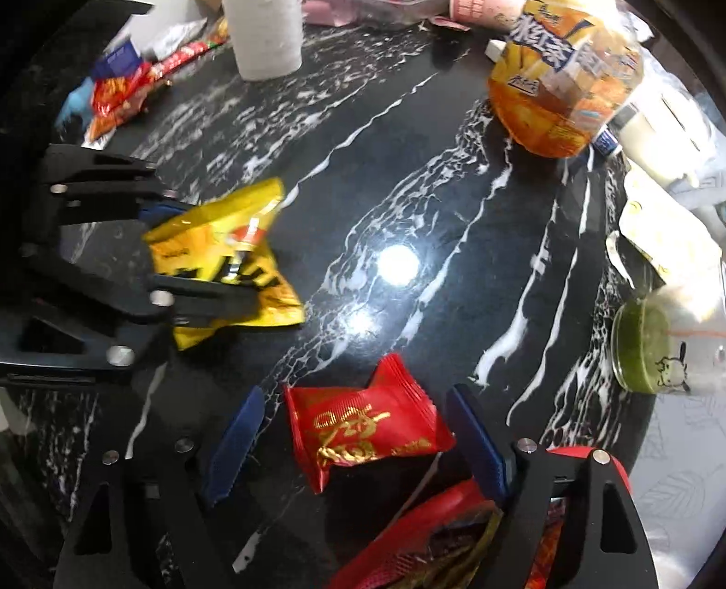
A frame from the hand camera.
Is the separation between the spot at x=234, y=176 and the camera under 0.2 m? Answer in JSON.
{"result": true}
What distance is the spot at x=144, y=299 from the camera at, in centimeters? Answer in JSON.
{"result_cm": 8}
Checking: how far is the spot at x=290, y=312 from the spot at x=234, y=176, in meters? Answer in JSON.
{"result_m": 0.10}
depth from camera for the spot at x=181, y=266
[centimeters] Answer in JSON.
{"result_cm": 11}
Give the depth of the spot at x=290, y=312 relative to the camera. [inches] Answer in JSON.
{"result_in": 5}
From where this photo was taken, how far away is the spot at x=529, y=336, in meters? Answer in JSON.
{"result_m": 0.15}
